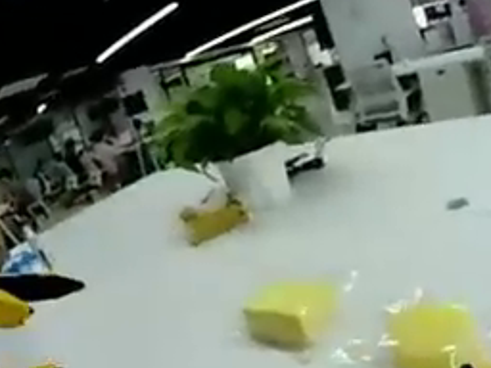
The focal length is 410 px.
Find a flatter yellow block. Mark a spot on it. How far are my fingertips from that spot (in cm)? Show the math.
Where the fingertips would meet: at (295, 359), depth ≈ 12.8 cm
Flatter yellow block: at (286, 315), depth ≈ 40.6 cm
Ahead = object depth − fingertip depth = 40.6 − 12.8 = 27.8 cm
Right of the fingertips ≈ 1.4 cm
Down from the fingertips ≈ 6.9 cm
Straight-line distance = √(ahead² + right² + down²) = √(27.8² + 1.4² + 6.9²) = 28.7 cm
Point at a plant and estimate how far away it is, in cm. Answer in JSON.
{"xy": [248, 110], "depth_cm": 82.4}
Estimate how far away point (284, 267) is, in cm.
59.7
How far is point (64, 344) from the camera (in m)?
0.573
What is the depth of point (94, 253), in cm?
102.6
